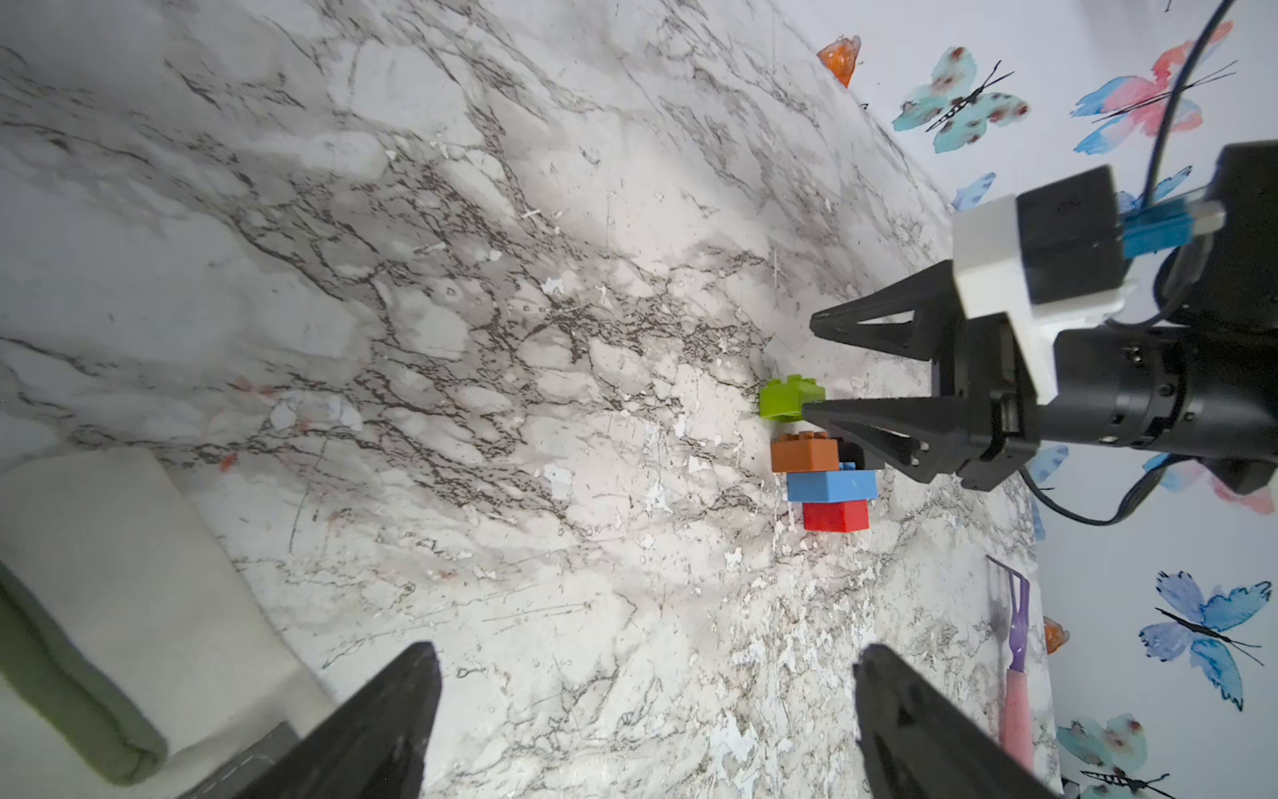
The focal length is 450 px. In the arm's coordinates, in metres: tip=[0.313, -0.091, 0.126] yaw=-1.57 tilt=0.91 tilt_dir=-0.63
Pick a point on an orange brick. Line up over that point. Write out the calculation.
Orange brick: at (801, 453)
Going straight down, the gripper lands at: (474, 590)
Gap right in the picture ≈ 0.193 m
Gap up in the picture ≈ 0.065 m
Picture right, in the arm's axes = (cos(yaw), sin(yaw)) = (cos(-1.57), sin(-1.57)) = (0.001, -1.000)
Picture up, in the arm's axes = (-sin(yaw), cos(yaw)) = (1.000, 0.001)
Move = gap right × picture right + gap up × picture up = 0.193 × (0.001, -1.000) + 0.065 × (1.000, 0.001) = (0.065, -0.193) m
Target = tip + move = (0.313, -0.091) + (0.065, -0.193) = (0.378, -0.284) m
Length of the move = √(0.065² + (-0.193)²) = 0.204 m
Lined up before moving (within 0.02 m)? 0.204 ≥ 0.02, so no
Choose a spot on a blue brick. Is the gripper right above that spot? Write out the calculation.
Blue brick: at (830, 486)
Going straight down, the gripper lands at: (474, 590)
Gap right in the picture ≈ 0.211 m
Gap up in the picture ≈ 0.046 m
Picture right, in the arm's axes = (cos(yaw), sin(yaw)) = (cos(-1.57), sin(-1.57)) = (0.001, -1.000)
Picture up, in the arm's axes = (-sin(yaw), cos(yaw)) = (1.000, 0.001)
Move = gap right × picture right + gap up × picture up = 0.211 × (0.001, -1.000) + 0.046 × (1.000, 0.001) = (0.046, -0.211) m
Target = tip + move = (0.313, -0.091) + (0.046, -0.211) = (0.359, -0.302) m
Length of the move = √(0.046² + (-0.211)²) = 0.216 m
Lined up (within 0.02 m)? 0.216 ≥ 0.02, so no
